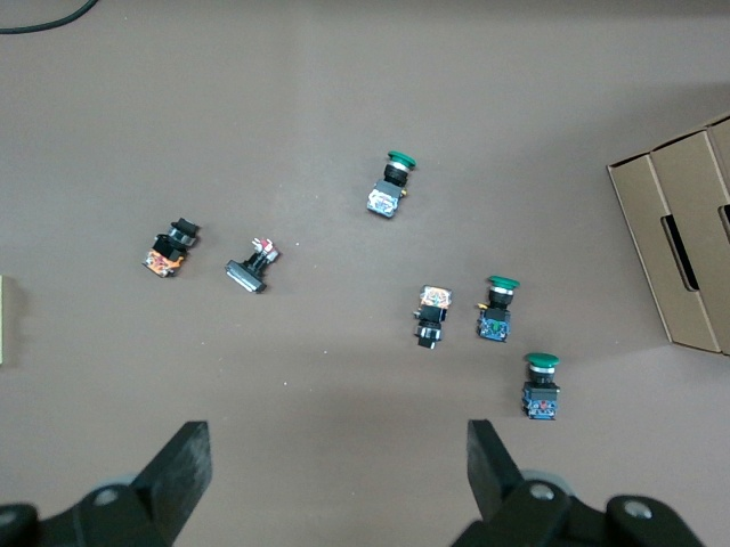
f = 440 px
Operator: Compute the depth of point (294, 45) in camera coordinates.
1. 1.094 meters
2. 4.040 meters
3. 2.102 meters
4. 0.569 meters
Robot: 4
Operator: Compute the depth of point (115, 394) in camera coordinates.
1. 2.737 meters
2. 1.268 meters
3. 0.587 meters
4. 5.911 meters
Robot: 3
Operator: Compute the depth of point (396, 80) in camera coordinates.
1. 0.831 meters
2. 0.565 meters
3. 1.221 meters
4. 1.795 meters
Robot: 2
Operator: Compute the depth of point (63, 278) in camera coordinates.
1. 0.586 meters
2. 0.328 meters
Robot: 1
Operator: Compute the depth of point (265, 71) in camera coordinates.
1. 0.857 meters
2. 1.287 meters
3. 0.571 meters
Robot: 3
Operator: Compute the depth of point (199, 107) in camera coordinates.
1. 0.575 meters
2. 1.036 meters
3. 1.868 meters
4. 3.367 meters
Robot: 1
